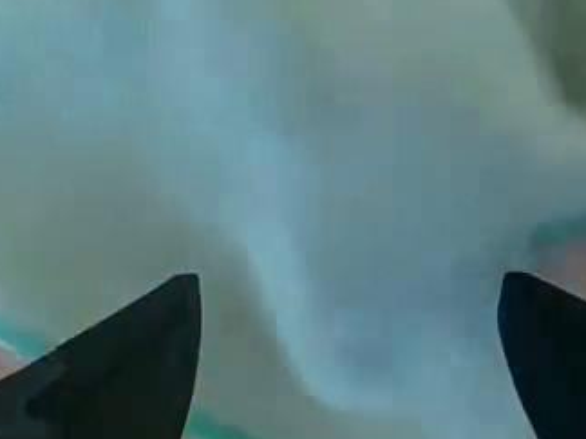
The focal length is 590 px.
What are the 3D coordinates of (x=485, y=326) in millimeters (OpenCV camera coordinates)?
(51, 28, 153)

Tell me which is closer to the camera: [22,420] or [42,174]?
[22,420]

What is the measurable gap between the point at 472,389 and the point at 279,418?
5.3cm

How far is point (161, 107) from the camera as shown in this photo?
6.53 inches

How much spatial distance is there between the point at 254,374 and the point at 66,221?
70 millimetres

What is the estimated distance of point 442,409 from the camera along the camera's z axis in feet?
0.512

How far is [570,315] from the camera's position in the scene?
3.32 inches

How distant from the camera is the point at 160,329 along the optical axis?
79mm

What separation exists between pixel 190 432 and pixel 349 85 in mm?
106

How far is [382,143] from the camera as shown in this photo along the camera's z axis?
0.148 metres

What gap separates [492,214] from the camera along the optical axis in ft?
0.485

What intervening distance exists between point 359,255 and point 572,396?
7.5 cm

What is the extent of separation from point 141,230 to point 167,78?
4.4 centimetres

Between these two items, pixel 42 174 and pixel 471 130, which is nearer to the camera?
pixel 471 130

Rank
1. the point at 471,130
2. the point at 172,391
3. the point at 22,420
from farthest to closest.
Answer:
the point at 471,130, the point at 172,391, the point at 22,420

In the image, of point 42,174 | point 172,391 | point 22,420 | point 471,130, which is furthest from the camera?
point 42,174

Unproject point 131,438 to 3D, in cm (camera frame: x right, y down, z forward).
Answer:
(-1.9, 2.6, 7.1)

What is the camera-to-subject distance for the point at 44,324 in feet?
0.546

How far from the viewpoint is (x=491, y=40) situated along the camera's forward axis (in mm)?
150

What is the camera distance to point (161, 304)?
86mm

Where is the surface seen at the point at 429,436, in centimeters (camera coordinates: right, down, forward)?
(3.7, 5.8, 15.7)

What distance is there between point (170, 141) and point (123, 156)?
0.015 metres
